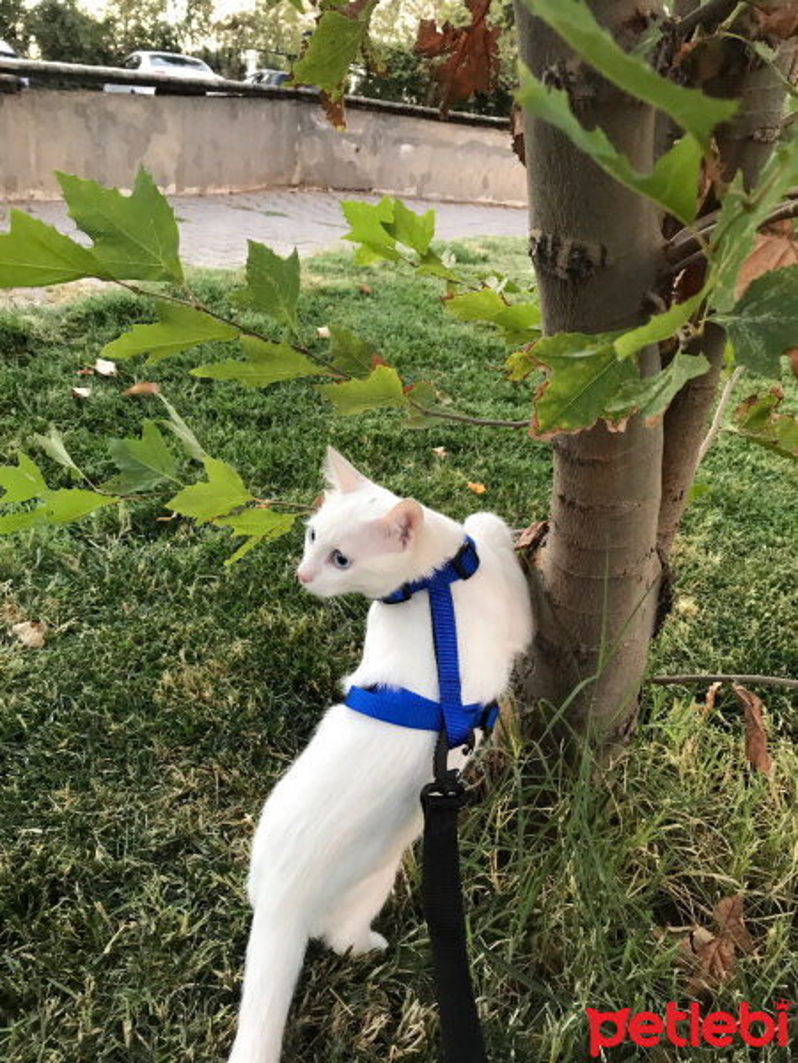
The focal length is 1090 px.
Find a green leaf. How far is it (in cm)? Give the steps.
Pixel: (614, 162)
Edges: (520, 91), (696, 197)
Apparent size = √((696 − 520)² + (197 − 91)²) = 205 px
Actual size ≈ 9.2 cm
Depth = focal length × actual size / apparent size = 1090 × 9.2 / 205 = 48.9 cm
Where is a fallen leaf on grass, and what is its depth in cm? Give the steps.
Pixel: (715, 946)
Edges: (690, 994), (742, 899)
Apparent size = √((742 − 690)² + (994 − 899)²) = 108 px
Actual size ≈ 9.6 cm
Depth = focal length × actual size / apparent size = 1090 × 9.6 / 108 = 96.9 cm
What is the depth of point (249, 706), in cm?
126.6
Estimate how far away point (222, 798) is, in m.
1.17
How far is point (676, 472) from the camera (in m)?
0.99
